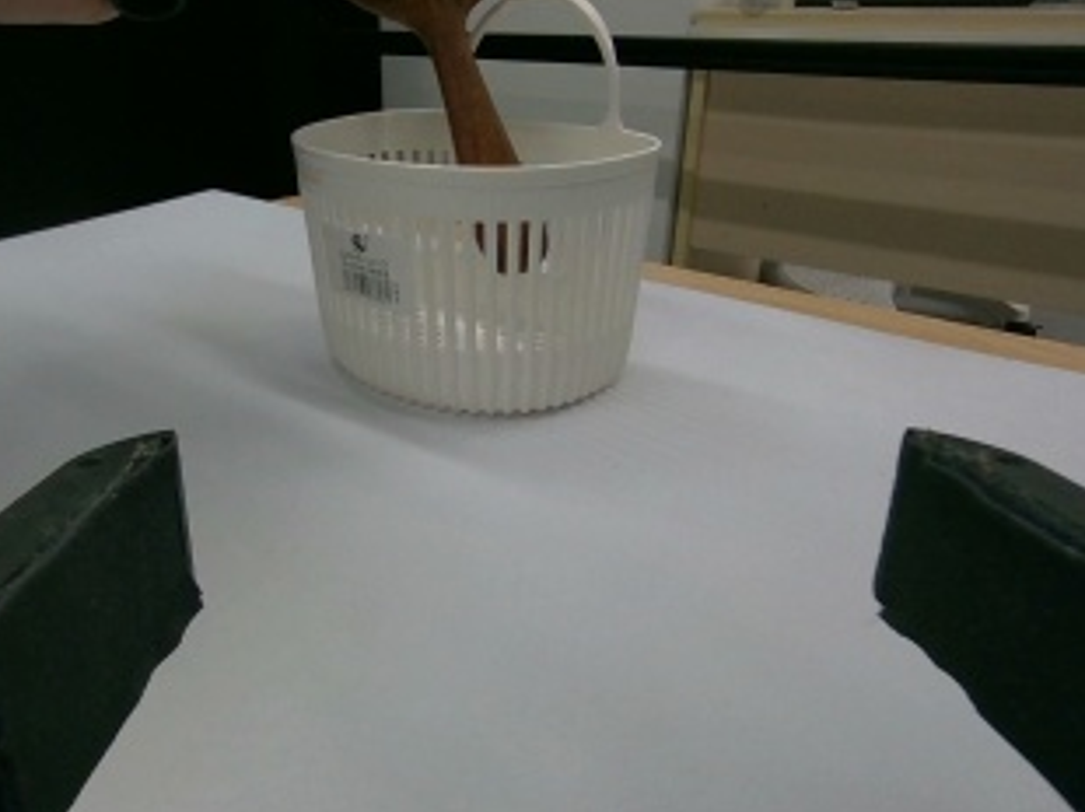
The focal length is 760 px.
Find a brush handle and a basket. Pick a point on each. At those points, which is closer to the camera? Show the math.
Brush handle: at (463, 99), depth ≈ 32.2 cm
Basket: at (481, 271), depth ≈ 28.3 cm
Depths: 28.3 < 32.2
Closer to the camera: basket
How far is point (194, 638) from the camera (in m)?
0.207
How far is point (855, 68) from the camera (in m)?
0.962
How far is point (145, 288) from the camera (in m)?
0.458
